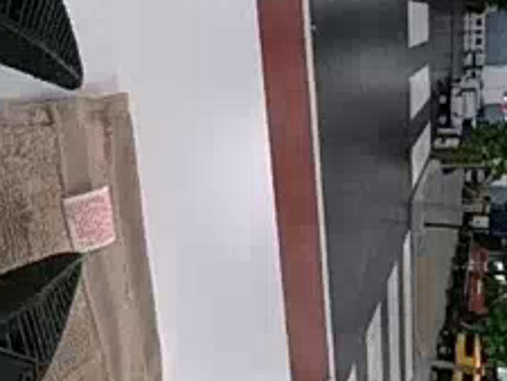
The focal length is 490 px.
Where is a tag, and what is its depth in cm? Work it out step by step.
Pixel: (89, 217)
Edges: (85, 195), (98, 247)
Span in the image = sqrt((98 - 85)^2 + (247 - 195)^2) = 54 px
Actual span: about 2.5 cm
Distance = focal length * actual span / span in the image = 490 * 2.5 / 54 = 22.7 cm
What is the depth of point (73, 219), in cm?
21.9
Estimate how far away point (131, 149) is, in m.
0.247
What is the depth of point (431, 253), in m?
7.912
